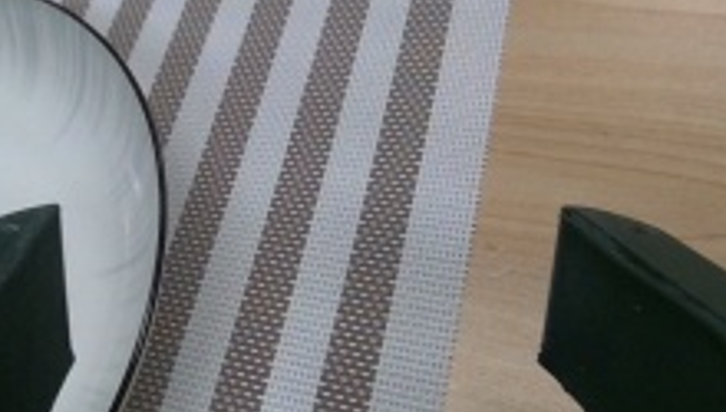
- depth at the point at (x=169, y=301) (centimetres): 16.7
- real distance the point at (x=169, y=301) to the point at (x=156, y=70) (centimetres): 7.2
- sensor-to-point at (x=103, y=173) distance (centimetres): 17.5
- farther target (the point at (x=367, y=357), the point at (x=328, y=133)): point at (x=328, y=133)
